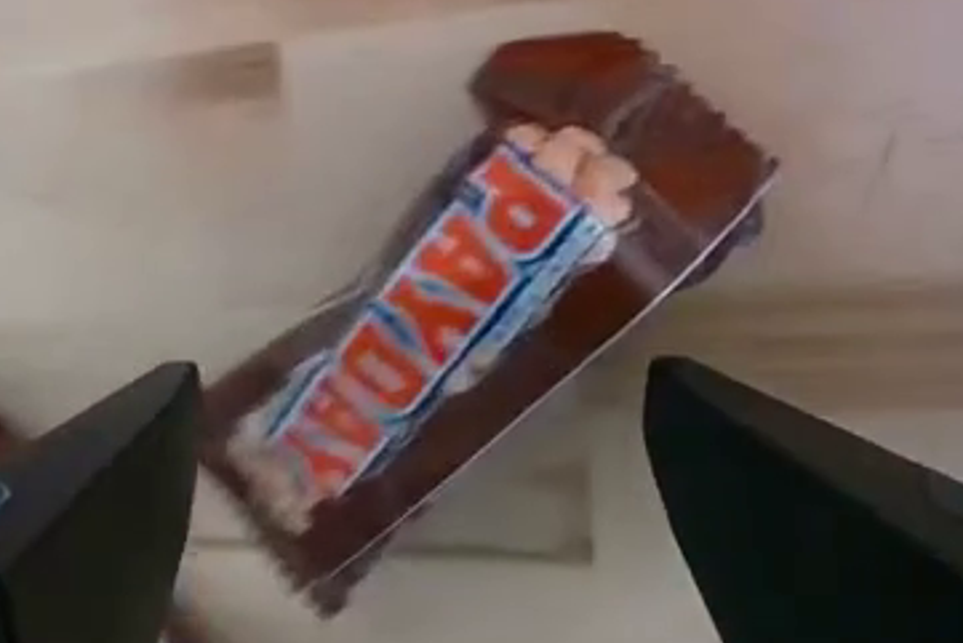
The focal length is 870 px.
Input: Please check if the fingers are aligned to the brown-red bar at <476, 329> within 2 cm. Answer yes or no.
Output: yes
